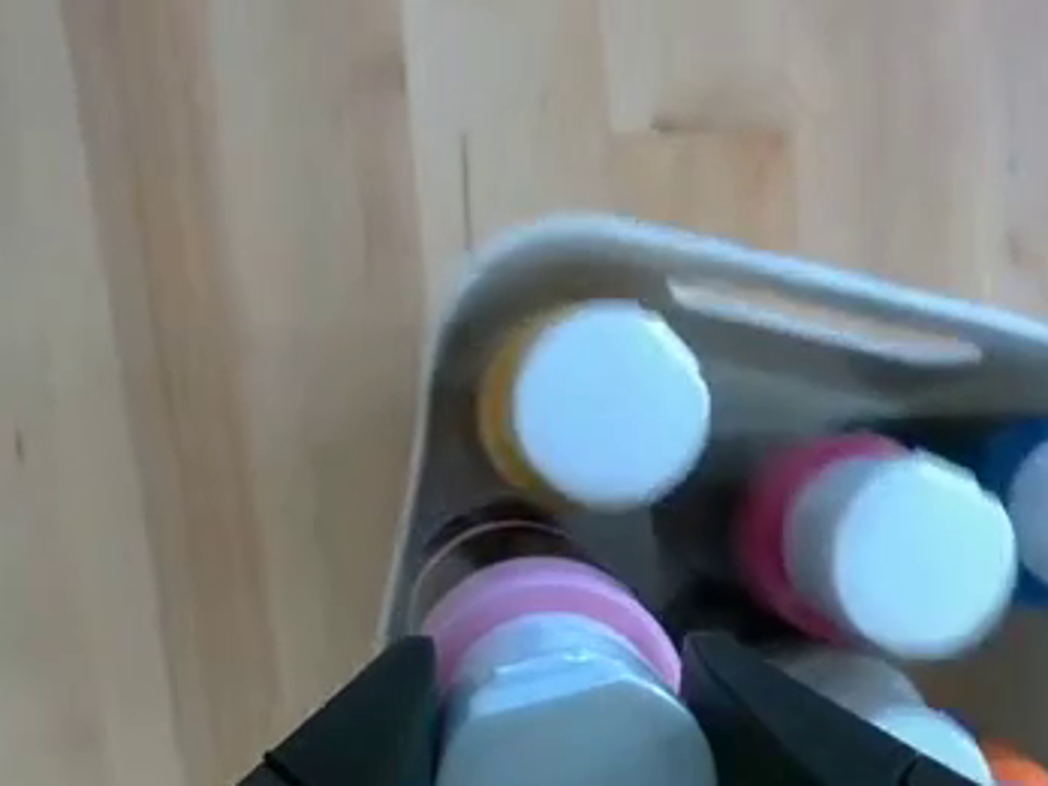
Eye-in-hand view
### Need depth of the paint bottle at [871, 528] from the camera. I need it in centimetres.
13.6 centimetres

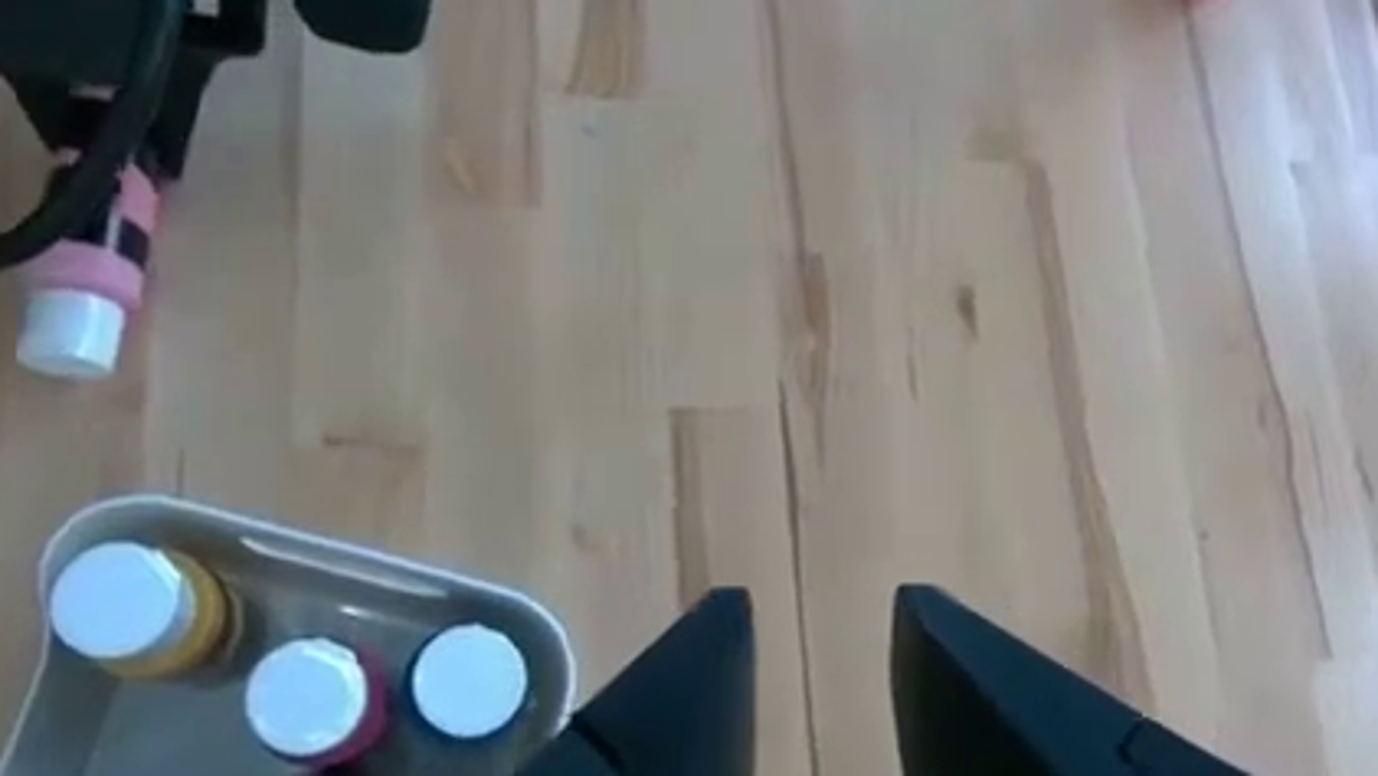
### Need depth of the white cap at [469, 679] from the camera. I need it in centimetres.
26.1 centimetres

